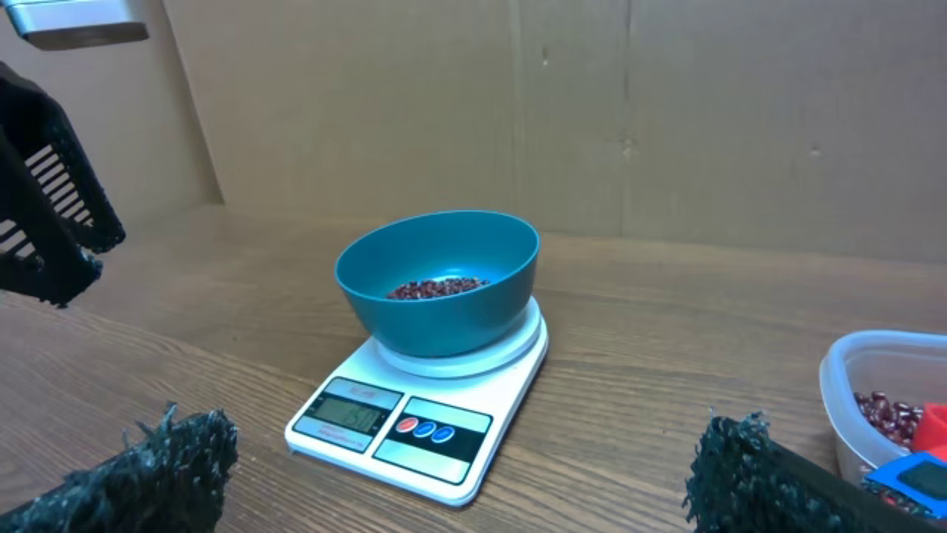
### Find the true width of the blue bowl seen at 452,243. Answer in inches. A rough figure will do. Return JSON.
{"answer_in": 5}

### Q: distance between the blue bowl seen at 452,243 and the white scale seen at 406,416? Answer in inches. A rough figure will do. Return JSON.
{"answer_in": 7}

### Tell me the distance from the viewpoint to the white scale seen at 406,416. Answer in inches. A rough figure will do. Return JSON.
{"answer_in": 13}

